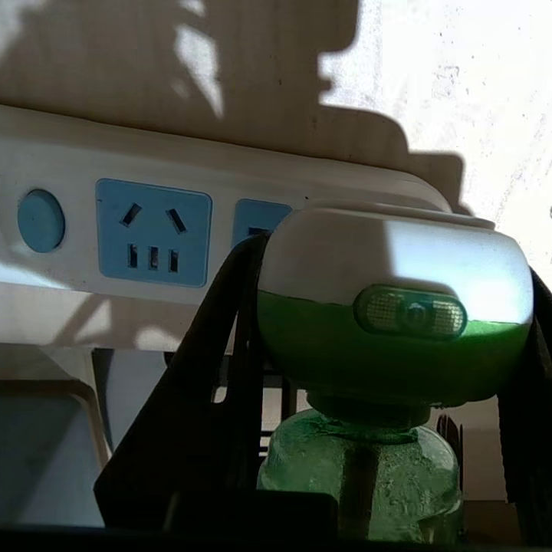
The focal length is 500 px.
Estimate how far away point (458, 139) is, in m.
0.18
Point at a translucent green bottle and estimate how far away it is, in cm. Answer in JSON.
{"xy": [386, 468], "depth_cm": 9.7}
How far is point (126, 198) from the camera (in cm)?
15.0
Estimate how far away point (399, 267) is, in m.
0.09
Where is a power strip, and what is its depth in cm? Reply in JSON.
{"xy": [69, 204], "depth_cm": 15.0}
